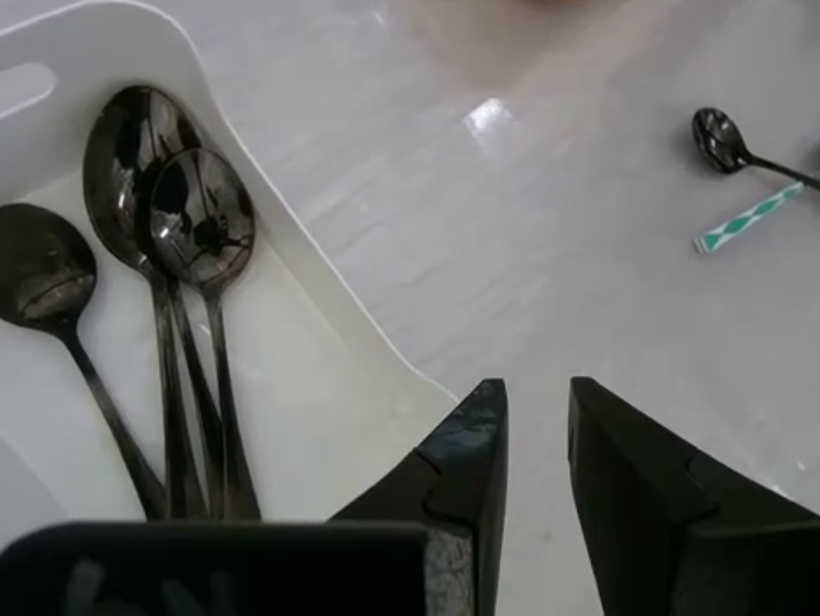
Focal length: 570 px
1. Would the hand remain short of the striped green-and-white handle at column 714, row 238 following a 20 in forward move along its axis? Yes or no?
no
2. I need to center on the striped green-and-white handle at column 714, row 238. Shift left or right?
right
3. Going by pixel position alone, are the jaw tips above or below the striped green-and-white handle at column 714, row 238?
below
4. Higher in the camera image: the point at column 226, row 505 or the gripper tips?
the gripper tips
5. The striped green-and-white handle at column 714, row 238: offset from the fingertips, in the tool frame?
5.3 in right; 0.9 in down; 9.6 in forward
